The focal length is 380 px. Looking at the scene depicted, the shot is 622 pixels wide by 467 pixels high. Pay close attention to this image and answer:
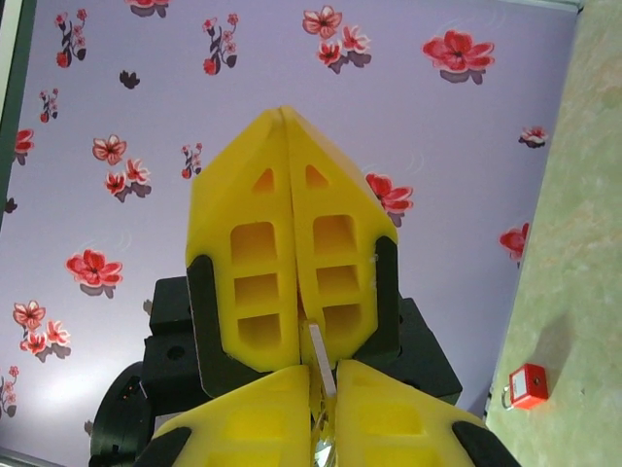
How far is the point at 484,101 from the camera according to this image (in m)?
0.637

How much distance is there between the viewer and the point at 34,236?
72.7 centimetres

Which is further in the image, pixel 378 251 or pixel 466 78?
pixel 466 78

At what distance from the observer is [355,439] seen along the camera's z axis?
59 mm

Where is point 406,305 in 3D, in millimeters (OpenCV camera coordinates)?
(36, 27, 147)

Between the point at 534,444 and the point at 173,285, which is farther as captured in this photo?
the point at 534,444

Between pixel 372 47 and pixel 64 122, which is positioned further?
pixel 64 122

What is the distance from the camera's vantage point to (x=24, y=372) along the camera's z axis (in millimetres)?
741

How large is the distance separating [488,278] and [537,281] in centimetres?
15.4

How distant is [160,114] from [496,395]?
0.722 meters

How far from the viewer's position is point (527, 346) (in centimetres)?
47.7

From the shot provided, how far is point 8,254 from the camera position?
2.410 feet

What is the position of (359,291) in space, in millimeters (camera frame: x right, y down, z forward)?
(11, 14, 95)

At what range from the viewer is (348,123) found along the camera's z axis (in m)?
0.662

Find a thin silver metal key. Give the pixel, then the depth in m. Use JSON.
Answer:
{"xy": [317, 348], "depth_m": 0.086}

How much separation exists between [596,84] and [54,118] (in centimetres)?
87.7

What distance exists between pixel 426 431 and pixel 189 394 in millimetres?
90

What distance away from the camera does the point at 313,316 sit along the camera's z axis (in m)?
0.095
